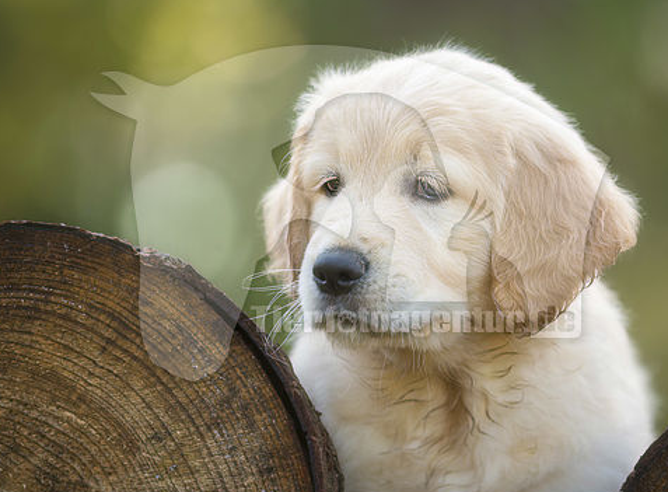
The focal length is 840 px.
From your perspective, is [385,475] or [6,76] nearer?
[385,475]

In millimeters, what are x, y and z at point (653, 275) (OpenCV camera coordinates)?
(1587, 146, 4148)

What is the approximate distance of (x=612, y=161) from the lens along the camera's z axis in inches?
129

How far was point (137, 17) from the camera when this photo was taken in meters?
3.32

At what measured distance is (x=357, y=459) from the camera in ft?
8.77

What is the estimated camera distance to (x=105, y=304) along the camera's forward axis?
2186 millimetres

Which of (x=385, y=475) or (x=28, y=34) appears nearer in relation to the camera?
(x=385, y=475)

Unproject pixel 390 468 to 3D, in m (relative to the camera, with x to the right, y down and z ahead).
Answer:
(0.18, 0.70, 2.67)

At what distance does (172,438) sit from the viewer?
2197 mm

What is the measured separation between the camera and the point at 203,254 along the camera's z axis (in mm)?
2740

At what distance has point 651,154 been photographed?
13.5 ft

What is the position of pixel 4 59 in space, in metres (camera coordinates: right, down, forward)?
(-1.37, -0.78, 3.54)

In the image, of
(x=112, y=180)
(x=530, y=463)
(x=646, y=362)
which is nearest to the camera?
(x=530, y=463)

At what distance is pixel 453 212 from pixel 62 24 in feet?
6.26

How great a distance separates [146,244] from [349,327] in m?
0.72

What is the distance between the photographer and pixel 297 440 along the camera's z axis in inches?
86.4

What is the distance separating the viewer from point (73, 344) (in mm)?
2209

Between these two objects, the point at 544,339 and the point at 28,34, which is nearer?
the point at 544,339

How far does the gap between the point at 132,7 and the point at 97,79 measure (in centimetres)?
37

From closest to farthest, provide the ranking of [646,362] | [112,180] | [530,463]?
[530,463] → [112,180] → [646,362]

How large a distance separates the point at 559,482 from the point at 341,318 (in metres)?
0.83

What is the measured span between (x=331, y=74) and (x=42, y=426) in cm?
156

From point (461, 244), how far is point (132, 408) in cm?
107
